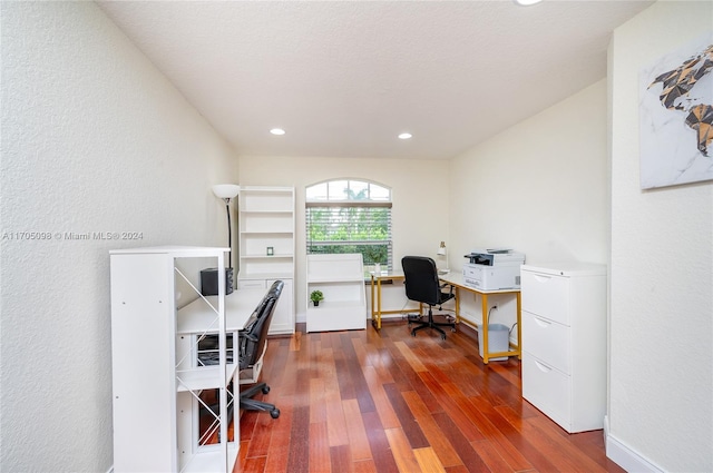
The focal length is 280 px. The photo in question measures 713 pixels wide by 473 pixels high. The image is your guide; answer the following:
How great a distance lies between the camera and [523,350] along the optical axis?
7.62ft

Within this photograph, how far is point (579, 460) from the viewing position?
1.65m

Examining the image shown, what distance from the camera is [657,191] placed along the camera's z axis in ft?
4.71

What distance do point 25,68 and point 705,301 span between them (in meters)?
2.95

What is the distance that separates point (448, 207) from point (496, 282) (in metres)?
1.93

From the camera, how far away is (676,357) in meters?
1.36

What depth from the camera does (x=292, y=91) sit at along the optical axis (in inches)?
89.4

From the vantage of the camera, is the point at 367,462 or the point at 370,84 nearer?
the point at 367,462

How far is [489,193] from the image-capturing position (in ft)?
11.8

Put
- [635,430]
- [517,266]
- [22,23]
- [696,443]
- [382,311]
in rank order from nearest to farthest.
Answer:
[22,23]
[696,443]
[635,430]
[517,266]
[382,311]

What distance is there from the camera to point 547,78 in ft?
6.98

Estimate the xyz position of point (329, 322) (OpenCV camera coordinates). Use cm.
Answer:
(-37, 118, 391)

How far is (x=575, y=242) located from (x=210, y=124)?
3.60 m

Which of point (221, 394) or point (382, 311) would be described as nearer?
point (221, 394)

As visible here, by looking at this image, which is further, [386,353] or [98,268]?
[386,353]

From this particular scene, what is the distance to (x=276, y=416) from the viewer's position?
2.05m

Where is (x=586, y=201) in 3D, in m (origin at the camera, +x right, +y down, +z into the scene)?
(1.88, -0.28, 2.32)

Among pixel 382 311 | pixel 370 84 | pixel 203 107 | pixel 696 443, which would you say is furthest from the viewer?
pixel 382 311

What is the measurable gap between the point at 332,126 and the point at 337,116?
27 centimetres

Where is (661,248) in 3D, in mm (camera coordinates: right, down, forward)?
(1519, 61, 1420)

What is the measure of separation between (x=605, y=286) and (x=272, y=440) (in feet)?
8.05

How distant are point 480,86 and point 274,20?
1.57 metres

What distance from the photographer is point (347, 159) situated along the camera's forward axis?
4.38 metres
